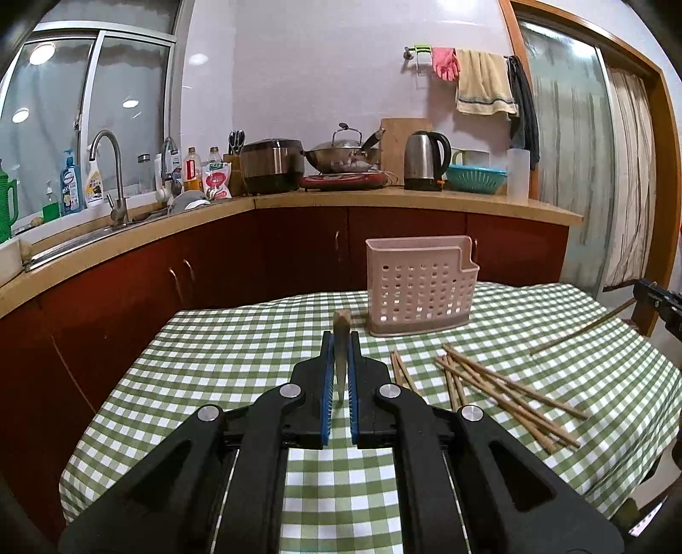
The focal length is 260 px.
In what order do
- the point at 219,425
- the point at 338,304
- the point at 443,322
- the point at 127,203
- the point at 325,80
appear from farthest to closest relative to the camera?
the point at 325,80 → the point at 127,203 → the point at 338,304 → the point at 443,322 → the point at 219,425

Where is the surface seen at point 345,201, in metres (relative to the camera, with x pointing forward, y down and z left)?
(0.806, -0.232, -0.011)

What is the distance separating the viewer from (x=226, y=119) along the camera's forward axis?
136.4 centimetres

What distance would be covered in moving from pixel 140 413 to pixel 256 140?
5.233 ft

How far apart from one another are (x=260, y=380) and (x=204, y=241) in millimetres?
540

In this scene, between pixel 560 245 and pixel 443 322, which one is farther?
pixel 560 245

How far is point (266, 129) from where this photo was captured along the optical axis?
1385 millimetres

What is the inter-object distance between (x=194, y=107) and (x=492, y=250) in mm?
1628

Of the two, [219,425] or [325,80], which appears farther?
[325,80]

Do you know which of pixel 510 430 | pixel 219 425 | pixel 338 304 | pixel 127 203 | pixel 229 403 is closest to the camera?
pixel 219 425

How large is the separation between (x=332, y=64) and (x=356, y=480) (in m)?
1.655

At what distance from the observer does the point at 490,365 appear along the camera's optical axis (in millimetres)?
326

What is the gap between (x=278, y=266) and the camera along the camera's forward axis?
3.233 feet

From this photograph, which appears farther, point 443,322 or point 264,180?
point 264,180

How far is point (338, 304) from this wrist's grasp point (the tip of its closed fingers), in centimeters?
40.1

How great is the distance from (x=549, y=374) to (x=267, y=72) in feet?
6.153

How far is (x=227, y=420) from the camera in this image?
6.1cm

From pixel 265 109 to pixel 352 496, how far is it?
5.745 feet

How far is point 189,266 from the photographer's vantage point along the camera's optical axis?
652mm

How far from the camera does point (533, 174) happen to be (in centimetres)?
96.7

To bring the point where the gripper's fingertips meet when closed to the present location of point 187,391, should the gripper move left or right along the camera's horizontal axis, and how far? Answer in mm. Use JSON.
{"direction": "left", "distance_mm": 214}

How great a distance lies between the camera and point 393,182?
3.909ft

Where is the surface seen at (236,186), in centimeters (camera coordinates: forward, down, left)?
(113.9, -42.3, 50.2)

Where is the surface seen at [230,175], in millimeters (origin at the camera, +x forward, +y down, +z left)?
(1103, -470, 526)

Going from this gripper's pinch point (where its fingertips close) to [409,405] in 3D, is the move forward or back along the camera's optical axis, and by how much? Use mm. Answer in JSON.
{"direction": "back", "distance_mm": 66}

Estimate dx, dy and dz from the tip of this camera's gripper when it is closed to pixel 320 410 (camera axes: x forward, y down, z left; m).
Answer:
(-0.062, 0.004, 0.006)

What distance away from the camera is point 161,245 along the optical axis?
0.550 metres
